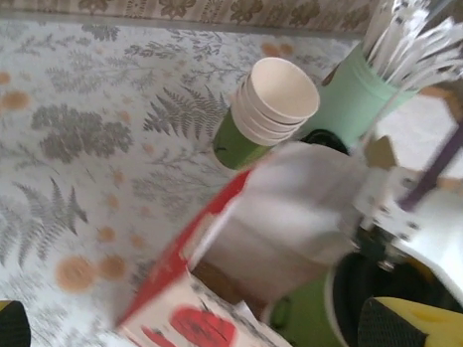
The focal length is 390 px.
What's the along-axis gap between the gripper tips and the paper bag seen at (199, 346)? 5.2 in
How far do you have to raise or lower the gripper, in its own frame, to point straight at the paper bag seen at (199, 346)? down 6.5 in
